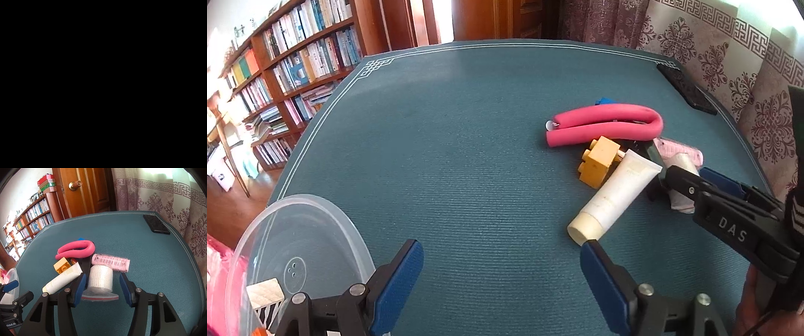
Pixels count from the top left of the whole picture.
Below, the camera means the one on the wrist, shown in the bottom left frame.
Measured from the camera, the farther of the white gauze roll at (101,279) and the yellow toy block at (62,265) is the yellow toy block.
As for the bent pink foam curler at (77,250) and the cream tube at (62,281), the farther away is the bent pink foam curler.
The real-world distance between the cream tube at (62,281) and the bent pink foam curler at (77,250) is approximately 0.065 m.
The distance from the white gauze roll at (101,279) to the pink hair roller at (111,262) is 0.039 m.
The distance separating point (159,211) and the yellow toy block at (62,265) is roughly 0.507 m.
